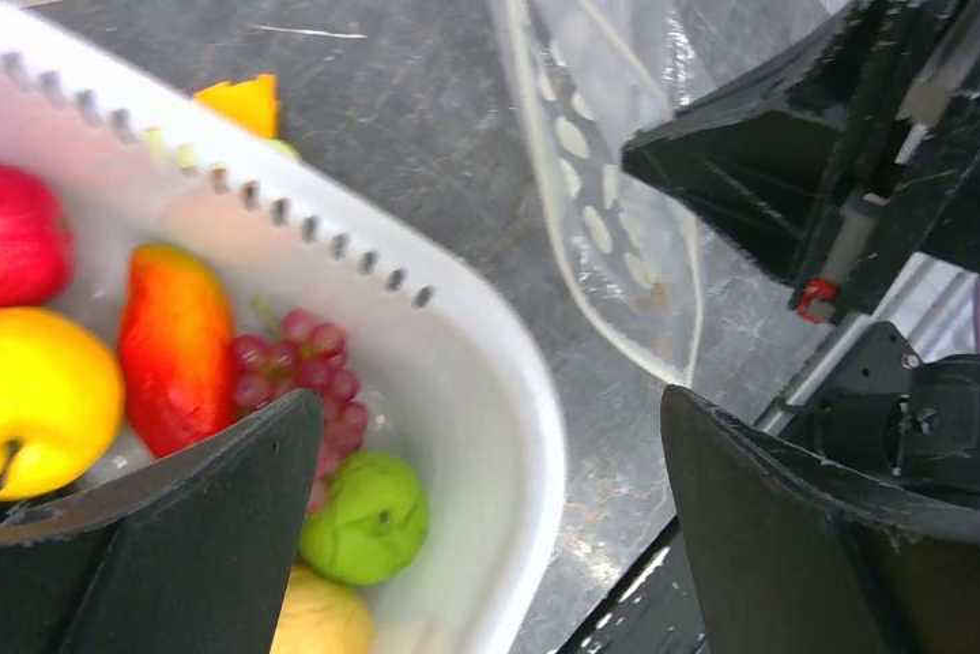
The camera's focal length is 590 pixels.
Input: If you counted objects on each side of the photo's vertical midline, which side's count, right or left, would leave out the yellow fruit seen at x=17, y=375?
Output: right
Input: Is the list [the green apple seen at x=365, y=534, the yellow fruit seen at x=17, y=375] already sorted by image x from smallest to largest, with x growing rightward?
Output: no
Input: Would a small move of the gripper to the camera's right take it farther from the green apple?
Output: yes
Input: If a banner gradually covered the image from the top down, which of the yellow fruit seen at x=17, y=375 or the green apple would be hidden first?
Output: the yellow fruit
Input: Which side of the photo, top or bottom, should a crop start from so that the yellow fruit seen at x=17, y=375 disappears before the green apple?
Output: top
